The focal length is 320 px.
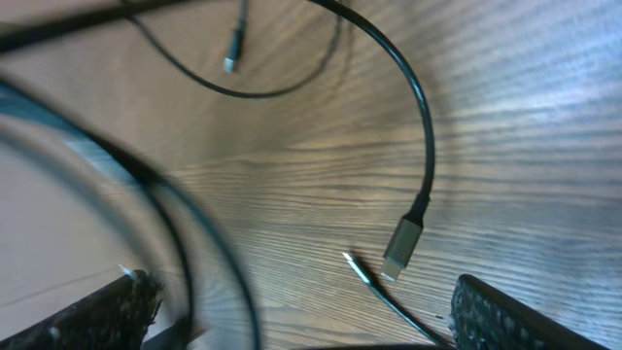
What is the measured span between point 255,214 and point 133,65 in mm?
366

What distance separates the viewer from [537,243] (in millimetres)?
166

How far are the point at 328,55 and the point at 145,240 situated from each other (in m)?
0.56

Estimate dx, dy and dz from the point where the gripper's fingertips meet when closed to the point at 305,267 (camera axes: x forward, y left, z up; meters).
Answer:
(0.206, 0.002, -0.055)

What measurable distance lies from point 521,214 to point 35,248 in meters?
0.97

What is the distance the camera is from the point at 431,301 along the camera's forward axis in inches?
8.47

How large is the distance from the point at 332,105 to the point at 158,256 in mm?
493

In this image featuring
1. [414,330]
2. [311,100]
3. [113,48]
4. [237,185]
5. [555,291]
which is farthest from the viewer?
[113,48]

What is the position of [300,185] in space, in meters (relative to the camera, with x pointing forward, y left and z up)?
(0.286, 0.007, -0.010)

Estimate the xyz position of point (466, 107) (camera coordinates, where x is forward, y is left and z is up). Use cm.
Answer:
(17.9, -9.0, 3.8)

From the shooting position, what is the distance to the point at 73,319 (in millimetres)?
64

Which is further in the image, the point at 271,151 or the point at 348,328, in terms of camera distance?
the point at 271,151

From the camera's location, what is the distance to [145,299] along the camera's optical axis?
86 mm

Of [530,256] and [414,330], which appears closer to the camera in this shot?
[530,256]

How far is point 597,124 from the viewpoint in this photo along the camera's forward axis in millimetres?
142

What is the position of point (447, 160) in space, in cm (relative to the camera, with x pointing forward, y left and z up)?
(19.2, -8.5, 0.8)

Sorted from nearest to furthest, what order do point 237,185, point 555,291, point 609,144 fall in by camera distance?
point 609,144 < point 555,291 < point 237,185

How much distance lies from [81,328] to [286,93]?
9.46 inches

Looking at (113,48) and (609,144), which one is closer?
(609,144)

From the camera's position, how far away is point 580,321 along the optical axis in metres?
0.16

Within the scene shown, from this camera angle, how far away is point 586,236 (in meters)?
0.15

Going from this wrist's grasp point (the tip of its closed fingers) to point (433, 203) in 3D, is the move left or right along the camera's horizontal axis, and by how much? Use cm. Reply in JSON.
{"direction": "right", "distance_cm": 8.1}

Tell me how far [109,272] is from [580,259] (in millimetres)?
964

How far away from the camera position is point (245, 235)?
36.5 centimetres

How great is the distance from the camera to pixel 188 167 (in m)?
0.44

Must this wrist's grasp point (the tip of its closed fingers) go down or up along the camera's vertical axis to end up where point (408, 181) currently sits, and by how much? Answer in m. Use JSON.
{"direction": "up", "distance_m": 0.030}

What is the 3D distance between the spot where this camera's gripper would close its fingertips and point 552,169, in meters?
0.14
